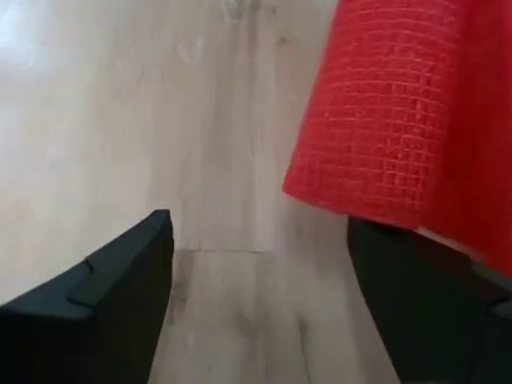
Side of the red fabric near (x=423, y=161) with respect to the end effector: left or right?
right
